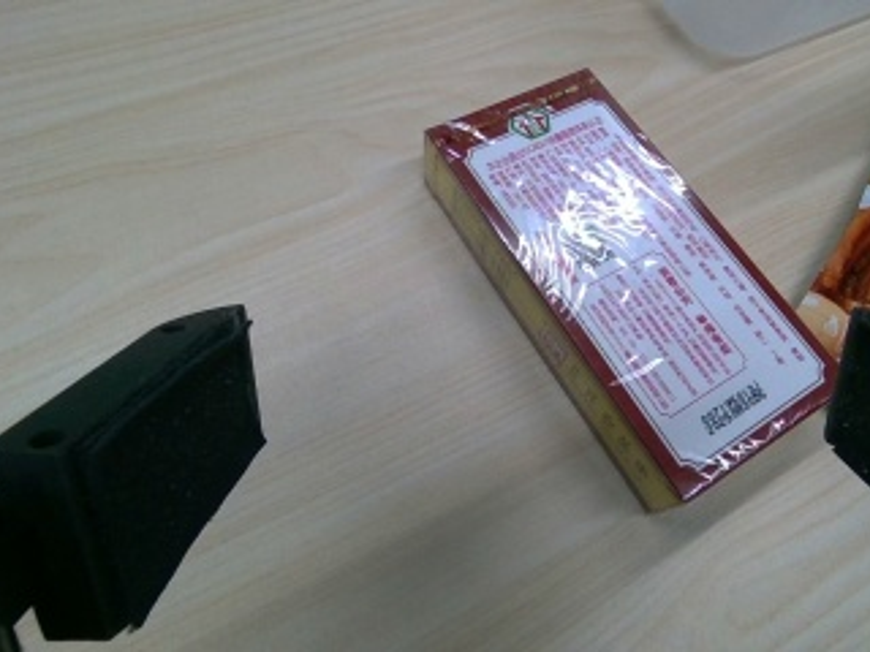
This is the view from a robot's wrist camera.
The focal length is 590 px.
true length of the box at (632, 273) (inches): 5
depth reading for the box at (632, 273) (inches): 6
